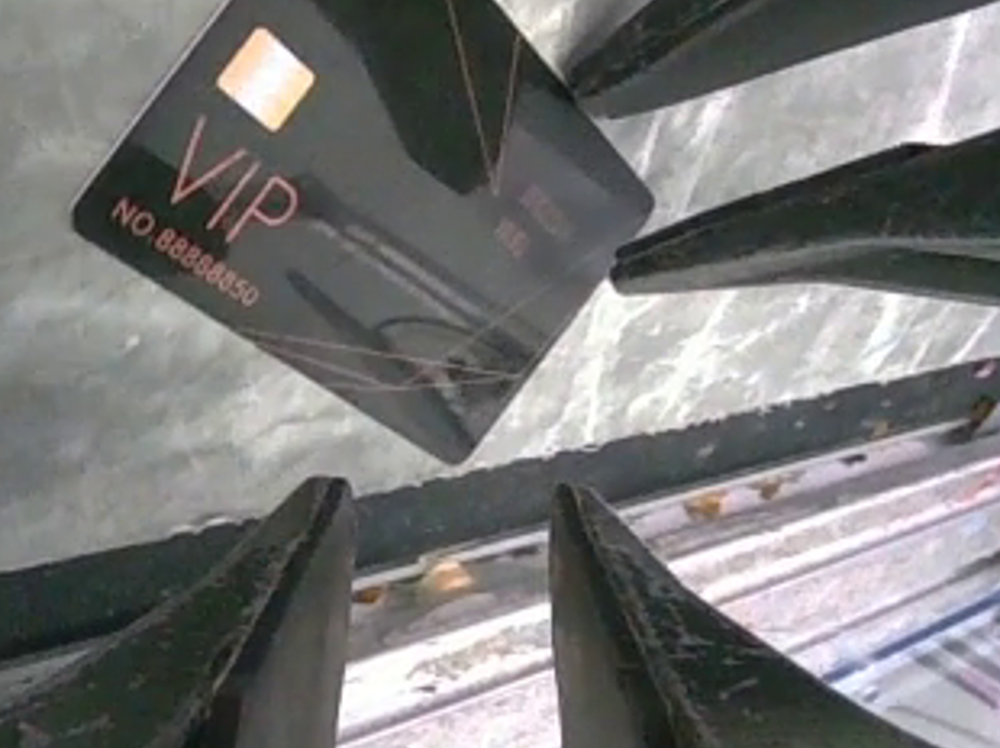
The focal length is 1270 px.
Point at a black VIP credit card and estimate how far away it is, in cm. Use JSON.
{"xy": [366, 178], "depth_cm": 16.4}
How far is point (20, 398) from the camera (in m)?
0.15
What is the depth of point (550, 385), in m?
0.21
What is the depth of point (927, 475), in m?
0.34
